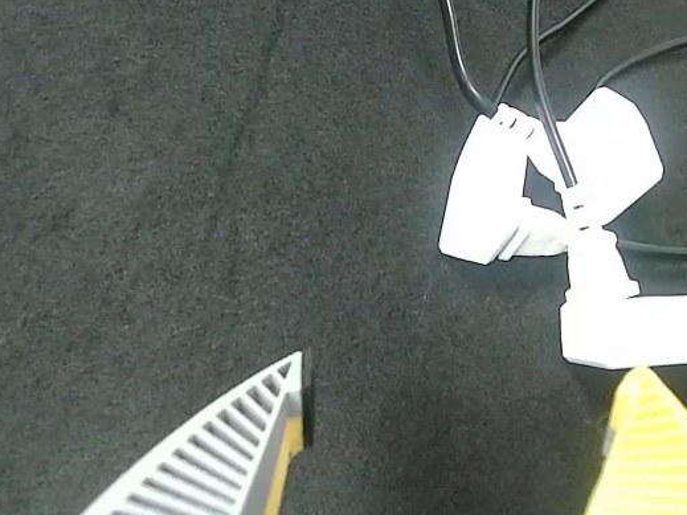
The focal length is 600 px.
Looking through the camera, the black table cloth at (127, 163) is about 9.1 in away.
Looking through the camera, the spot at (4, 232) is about 8.4 in away.
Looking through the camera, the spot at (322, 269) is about 8.5 in away.
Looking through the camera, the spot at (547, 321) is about 8.5 in away.
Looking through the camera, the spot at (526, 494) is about 7.4 in away.
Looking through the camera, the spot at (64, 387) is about 7.5 in away.
